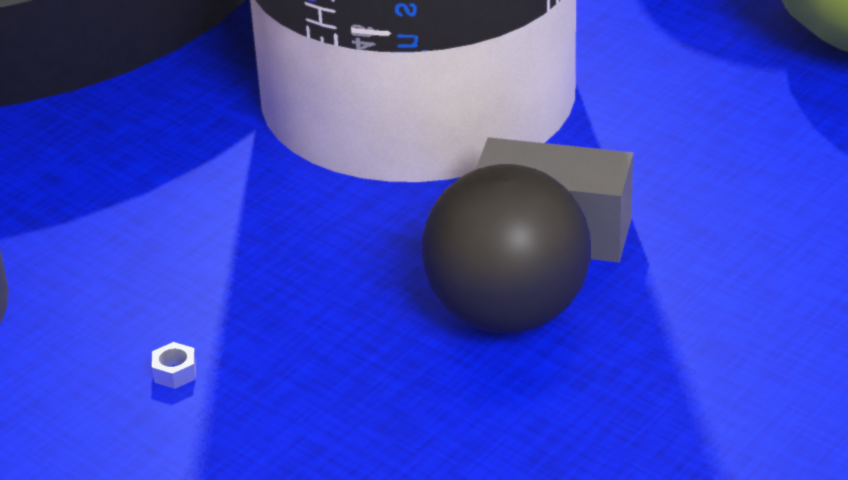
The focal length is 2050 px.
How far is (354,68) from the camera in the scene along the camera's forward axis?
0.520 meters

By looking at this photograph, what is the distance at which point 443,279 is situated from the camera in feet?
1.542

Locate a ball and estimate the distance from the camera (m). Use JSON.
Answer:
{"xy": [506, 248], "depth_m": 0.461}

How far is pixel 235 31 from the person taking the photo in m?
0.603

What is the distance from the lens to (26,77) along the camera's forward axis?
0.565m

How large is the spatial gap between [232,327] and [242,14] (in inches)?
5.77

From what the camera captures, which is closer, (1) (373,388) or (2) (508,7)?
(1) (373,388)

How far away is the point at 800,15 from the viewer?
562mm

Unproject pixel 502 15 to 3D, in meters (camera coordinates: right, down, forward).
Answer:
(0.020, -0.056, 0.516)

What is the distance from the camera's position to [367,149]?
53.5cm

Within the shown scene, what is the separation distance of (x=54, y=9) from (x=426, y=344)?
141 mm

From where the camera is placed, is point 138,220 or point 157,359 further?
point 138,220

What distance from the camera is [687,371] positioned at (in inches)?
18.67

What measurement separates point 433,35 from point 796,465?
143mm

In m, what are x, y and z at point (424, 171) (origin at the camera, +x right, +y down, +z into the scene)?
(0.000, -0.018, 0.537)

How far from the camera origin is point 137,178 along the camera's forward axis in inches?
21.45

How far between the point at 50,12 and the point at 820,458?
0.233 metres

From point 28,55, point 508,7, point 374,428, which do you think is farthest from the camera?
point 28,55
